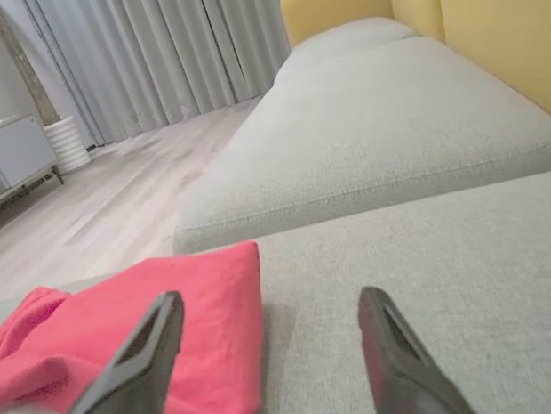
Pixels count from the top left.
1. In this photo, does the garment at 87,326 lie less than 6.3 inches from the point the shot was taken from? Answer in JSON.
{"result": false}
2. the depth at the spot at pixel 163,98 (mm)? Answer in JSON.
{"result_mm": 3694}
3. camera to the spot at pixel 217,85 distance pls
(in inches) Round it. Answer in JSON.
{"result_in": 142}
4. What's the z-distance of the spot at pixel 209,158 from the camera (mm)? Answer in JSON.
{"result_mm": 2316}
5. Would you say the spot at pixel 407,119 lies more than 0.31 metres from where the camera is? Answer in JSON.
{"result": true}
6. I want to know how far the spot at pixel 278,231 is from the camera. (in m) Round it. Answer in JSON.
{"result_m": 0.58}
